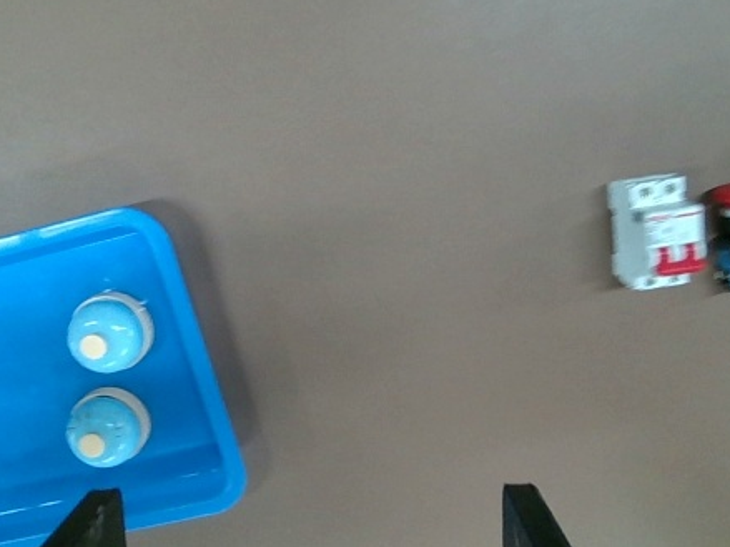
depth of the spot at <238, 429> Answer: It's roughly 54.4cm from the lens.
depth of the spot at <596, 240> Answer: It's roughly 49.2cm from the lens.
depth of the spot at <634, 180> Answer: It's roughly 45.1cm from the lens.
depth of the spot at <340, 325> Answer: It's roughly 51.7cm from the lens.
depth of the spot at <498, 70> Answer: It's roughly 46.4cm from the lens.
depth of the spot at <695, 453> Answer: It's roughly 53.2cm from the lens.
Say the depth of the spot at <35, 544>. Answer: Its depth is about 54.0cm.
